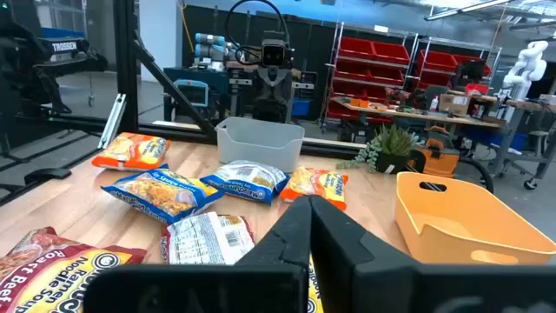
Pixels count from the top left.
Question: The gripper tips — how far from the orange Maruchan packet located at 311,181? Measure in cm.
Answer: 40.9

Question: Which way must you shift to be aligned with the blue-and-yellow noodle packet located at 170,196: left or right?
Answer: left

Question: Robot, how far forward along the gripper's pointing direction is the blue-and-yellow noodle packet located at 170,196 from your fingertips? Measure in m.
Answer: 0.245

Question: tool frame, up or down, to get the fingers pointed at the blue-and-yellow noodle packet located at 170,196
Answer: down

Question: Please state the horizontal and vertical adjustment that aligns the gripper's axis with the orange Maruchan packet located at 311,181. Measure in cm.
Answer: right: 4.8 / down: 16.6

